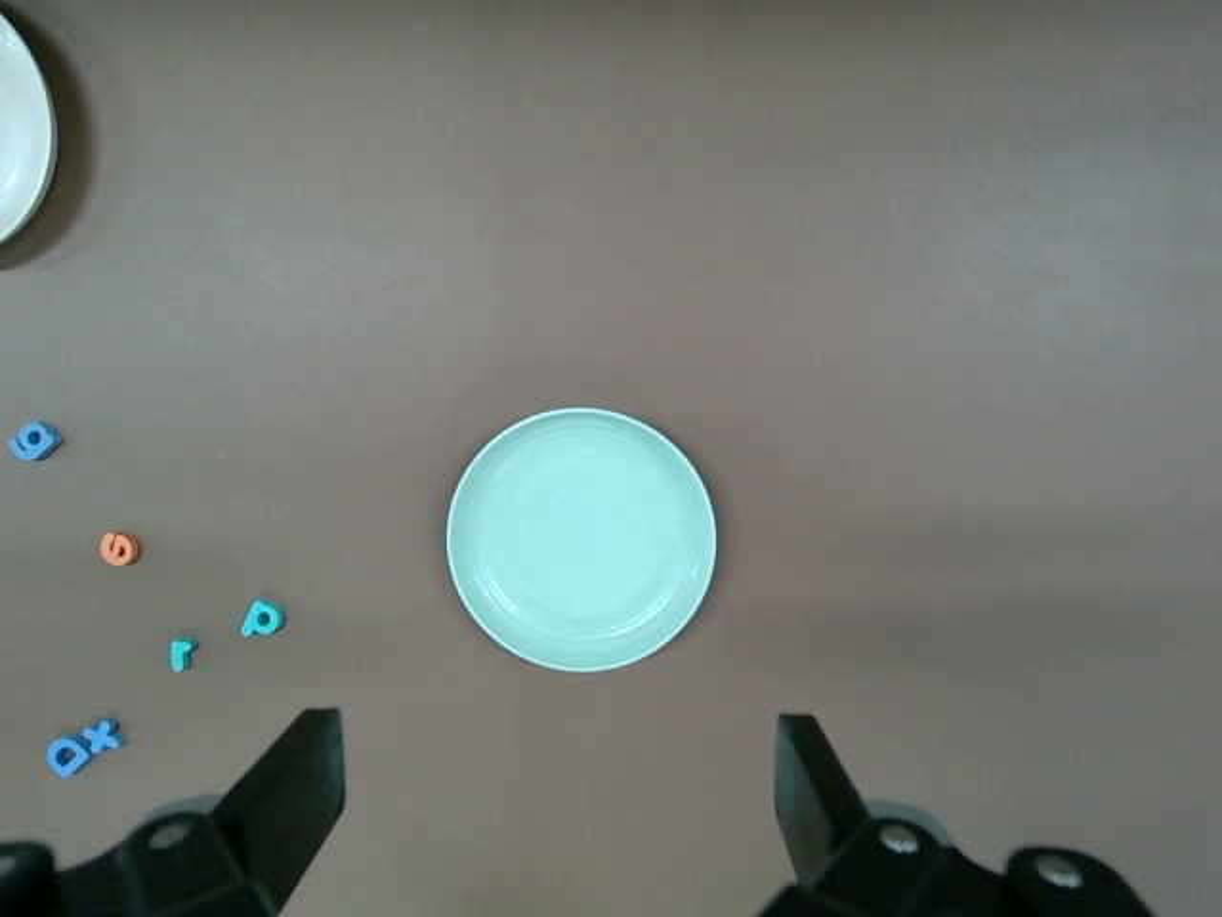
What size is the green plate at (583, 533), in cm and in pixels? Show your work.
True size ≈ 19.8 cm
Edge pixels: (447, 540), (715, 540)
Apparent size = 715 - 447 = 268 px
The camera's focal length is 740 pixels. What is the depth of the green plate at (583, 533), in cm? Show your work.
Distance = focal length · true size / apparent size = 740 · 19.8 / 268 = 54.7 cm
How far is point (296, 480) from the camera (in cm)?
57.3
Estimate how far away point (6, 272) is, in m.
0.560
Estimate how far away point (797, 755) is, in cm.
13.0
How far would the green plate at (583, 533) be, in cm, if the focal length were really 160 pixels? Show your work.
Distance = focal length · true size / apparent size = 160 · 19.8 / 268 = 11.8 cm
